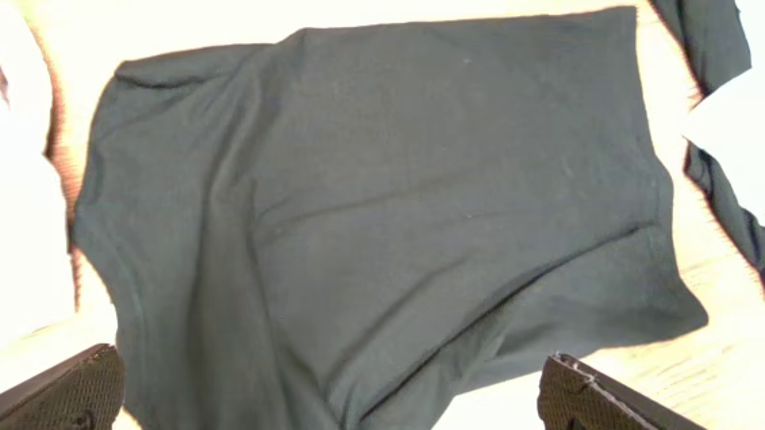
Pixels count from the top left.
The distance from the fingertips to the black cloth seen at (373, 226) is 350 millimeters.
